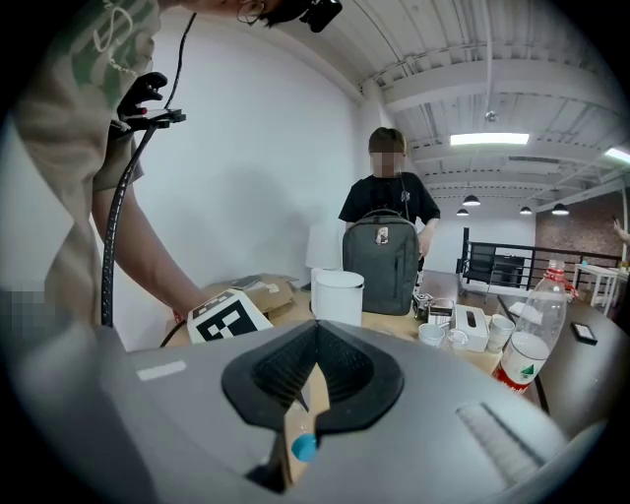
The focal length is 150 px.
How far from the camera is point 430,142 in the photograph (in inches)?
88.31

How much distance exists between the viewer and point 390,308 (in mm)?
550

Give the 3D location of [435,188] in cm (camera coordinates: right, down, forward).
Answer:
(391.7, -199.8, 399.7)

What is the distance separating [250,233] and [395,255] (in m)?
0.652

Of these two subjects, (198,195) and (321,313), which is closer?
(321,313)

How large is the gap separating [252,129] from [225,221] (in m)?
0.519

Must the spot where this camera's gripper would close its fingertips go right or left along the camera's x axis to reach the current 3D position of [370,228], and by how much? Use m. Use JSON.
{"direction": "right", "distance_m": 0.209}

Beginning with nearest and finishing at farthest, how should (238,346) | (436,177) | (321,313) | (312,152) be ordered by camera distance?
1. (238,346)
2. (321,313)
3. (312,152)
4. (436,177)

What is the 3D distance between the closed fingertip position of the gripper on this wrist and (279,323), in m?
0.512

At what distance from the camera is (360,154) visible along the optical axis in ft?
4.418

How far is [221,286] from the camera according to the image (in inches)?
20.61

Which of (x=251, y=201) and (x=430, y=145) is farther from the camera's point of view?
(x=430, y=145)

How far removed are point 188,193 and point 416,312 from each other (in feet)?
3.431

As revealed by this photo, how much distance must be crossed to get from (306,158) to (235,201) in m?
0.552

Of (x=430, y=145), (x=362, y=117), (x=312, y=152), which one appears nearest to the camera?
(x=312, y=152)

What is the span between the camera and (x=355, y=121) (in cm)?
128.8

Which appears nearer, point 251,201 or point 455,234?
point 251,201

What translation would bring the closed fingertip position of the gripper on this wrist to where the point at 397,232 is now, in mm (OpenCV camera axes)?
(297, -109, 400)

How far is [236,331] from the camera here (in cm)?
12.8

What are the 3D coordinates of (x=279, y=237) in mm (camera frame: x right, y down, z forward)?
(-221, -58, 806)

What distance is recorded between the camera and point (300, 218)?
90.0 centimetres

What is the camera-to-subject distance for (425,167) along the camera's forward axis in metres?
3.393

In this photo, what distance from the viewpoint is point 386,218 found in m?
0.546

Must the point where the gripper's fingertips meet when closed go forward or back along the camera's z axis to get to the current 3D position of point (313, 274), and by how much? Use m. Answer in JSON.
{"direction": "forward", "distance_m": 0.386}

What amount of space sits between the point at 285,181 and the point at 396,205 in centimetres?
63.5

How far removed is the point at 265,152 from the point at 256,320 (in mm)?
842

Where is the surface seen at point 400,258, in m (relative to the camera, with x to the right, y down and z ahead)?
(0.299, 0.038, 0.503)
